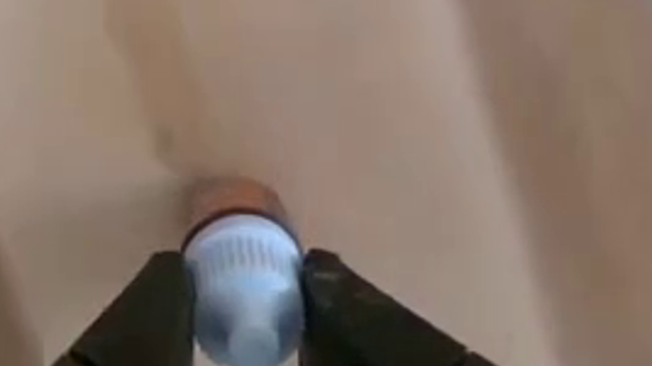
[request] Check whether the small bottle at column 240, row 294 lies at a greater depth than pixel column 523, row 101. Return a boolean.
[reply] False
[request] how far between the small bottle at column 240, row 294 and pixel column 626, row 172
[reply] 2.8 inches
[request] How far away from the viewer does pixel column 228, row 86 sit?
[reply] 5.1 inches
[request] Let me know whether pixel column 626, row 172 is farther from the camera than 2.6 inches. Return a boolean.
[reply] True
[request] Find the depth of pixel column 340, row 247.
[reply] 5.3 inches
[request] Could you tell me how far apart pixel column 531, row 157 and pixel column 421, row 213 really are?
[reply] 0.8 inches
